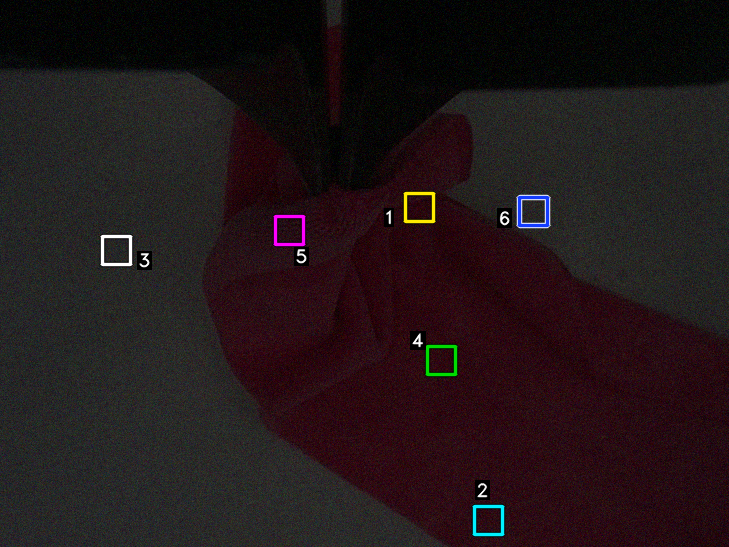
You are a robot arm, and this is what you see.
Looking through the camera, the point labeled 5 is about 16 cm away.
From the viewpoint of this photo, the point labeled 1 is 27 cm away.
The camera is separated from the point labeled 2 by 32 cm.
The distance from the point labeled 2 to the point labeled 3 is 24 cm.
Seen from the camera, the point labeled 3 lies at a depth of 28 cm.
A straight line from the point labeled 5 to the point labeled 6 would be 18 cm long.
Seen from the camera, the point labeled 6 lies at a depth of 30 cm.
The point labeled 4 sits 30 cm from the camera.
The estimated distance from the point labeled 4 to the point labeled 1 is 8 cm.
